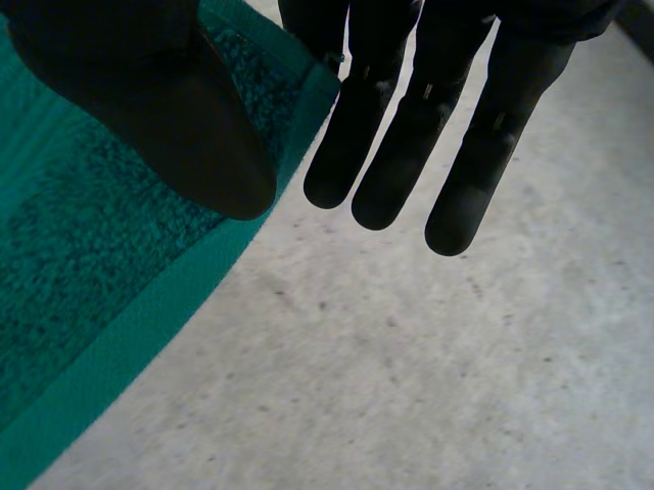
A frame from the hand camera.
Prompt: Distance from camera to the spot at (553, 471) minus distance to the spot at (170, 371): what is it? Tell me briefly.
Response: Looks like 13 centimetres.

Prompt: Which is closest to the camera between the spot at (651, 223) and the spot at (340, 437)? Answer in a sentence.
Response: The spot at (340, 437) is closer.

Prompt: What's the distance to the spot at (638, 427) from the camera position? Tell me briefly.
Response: Somewhere near 68 centimetres.

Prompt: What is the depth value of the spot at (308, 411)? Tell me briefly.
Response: 52 centimetres or so.

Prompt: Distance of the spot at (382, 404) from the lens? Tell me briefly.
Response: Approximately 55 centimetres.

